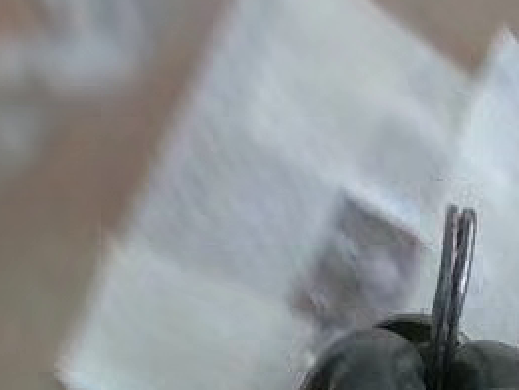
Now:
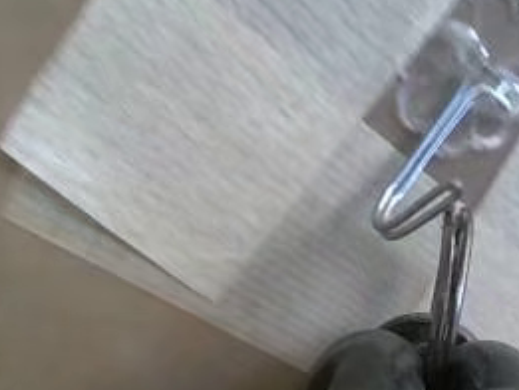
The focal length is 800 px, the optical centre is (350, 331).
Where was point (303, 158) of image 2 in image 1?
[258, 338]
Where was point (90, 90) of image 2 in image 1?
[116, 328]
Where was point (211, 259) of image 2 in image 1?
out of view
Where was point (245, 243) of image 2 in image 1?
out of view
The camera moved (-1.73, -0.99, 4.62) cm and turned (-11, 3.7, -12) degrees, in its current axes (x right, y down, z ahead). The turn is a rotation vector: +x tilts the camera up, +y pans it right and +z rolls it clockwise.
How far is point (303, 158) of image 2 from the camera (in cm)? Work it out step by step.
In image 1: (258, 338)
Lens distortion: small
With the camera's turn undone = (258, 338) rotated by (11, -3.7, 12) degrees = (220, 158)
Disparity in x = 220 - 303 = -83 px
Pixels from centre = 220 - 350 = -130 px
Depth = (focal length * move right - pixels from centre * move ahead) / disparity = (800 * (-1.73) - (-130) * 4.62) / (-83) = (-1384 - (-600.6)) / (-83) = -783.4 / (-83) = 9.4 cm
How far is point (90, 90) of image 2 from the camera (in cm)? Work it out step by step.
In image 1: (116, 328)
Lens distortion: small
With the camera's turn undone = (116, 328) rotated by (11, -3.7, 12) degrees = (75, 115)
Disparity in y = 115 - 90 = 25 px
Pixels from centre = 115 - 331 = -216 px
Depth = (focal length * move down - pixels from centre * move ahead) / disparity = (800 * (-0.99) - (-216) * 4.62) / 25 = (-792 - (-997.92)) / 25 = 205.92 / 25 = 8.2 cm
